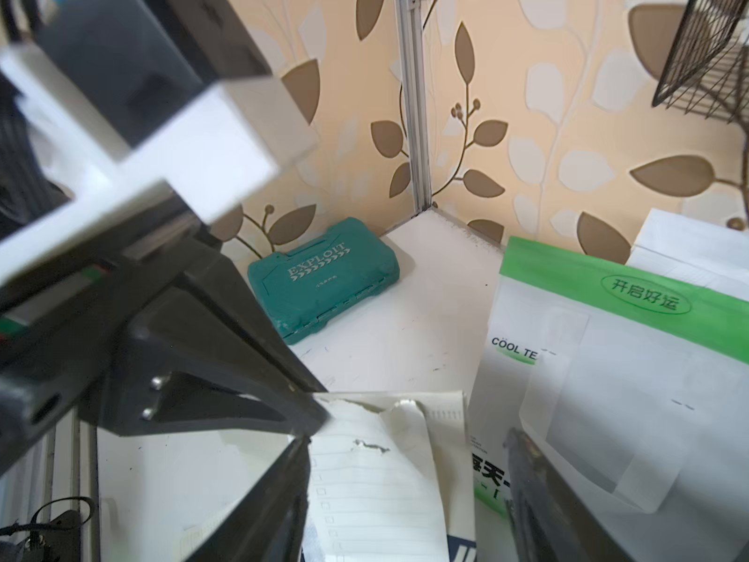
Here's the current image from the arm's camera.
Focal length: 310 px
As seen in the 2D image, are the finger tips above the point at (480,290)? No.
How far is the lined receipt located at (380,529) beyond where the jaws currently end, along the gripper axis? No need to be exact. About 3cm.
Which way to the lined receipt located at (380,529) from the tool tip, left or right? I'm going with left.
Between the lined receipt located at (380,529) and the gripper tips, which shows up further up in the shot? In the shot, the gripper tips appear further up.
